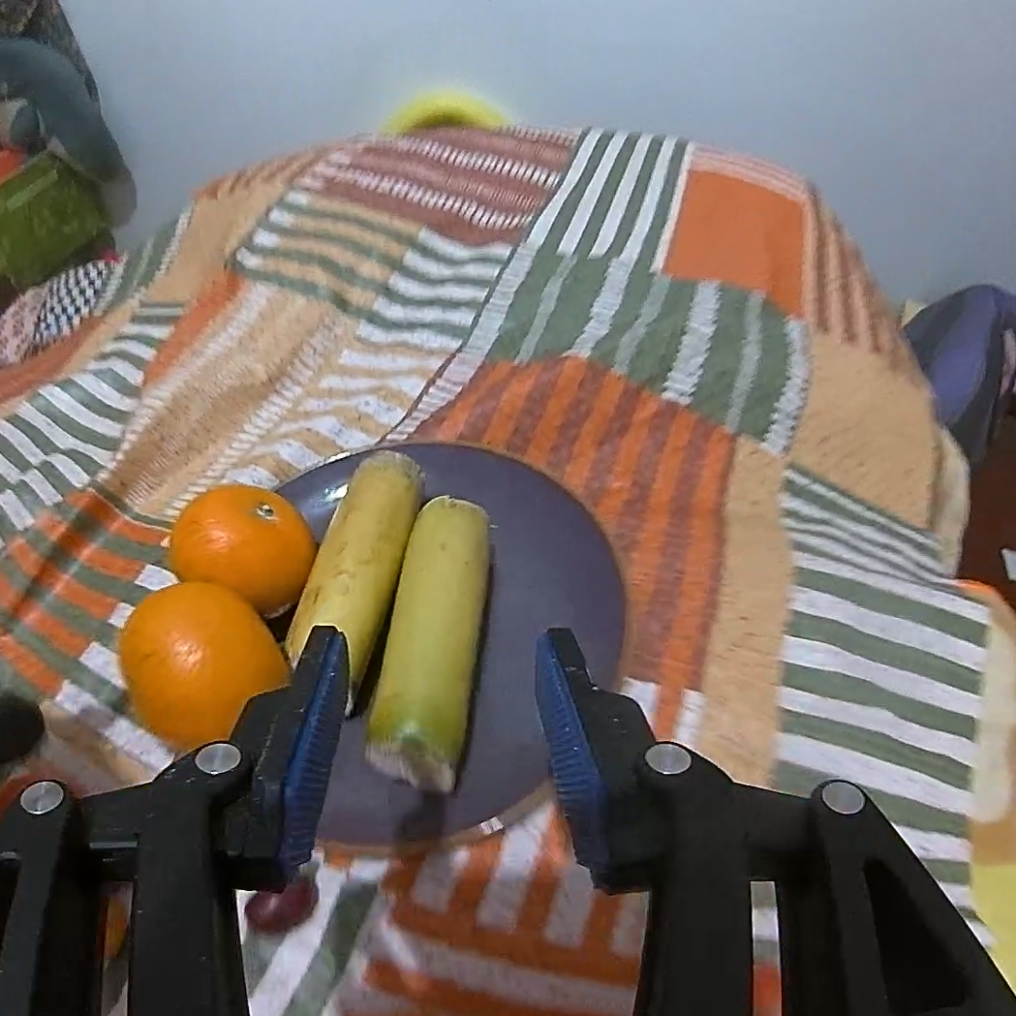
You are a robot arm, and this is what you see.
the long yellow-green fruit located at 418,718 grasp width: 3.3 cm.
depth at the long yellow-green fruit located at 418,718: 19.0 cm.
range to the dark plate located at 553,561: 24.7 cm.
